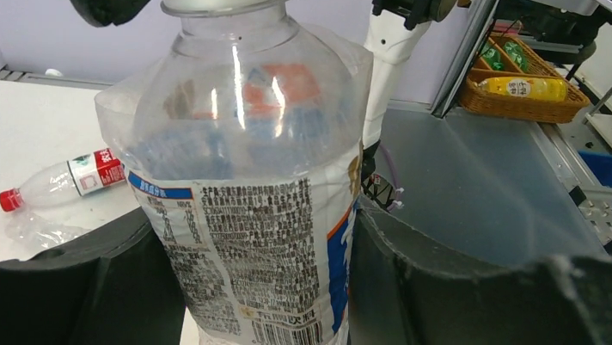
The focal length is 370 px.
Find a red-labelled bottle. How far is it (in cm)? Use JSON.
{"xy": [83, 175], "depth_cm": 58.7}
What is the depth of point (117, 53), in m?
0.845
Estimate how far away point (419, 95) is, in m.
0.878
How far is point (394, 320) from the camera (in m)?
0.070
